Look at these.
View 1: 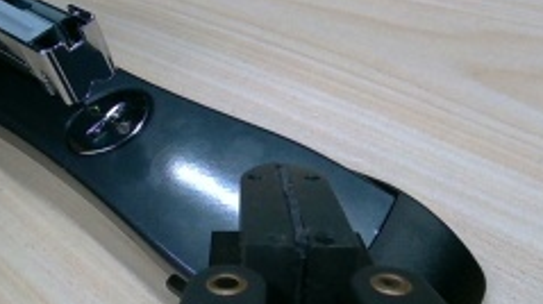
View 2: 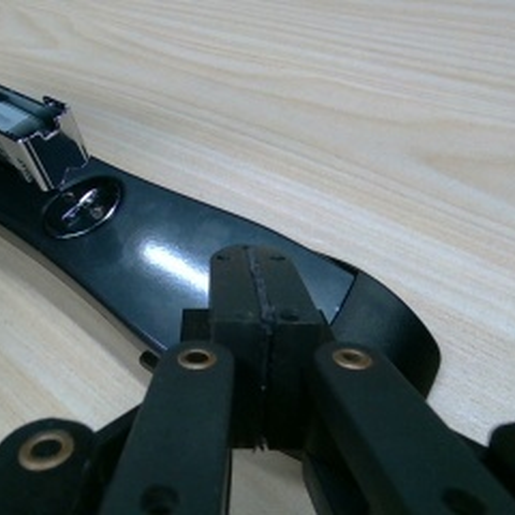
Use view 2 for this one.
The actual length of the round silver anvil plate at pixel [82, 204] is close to 2.6cm.
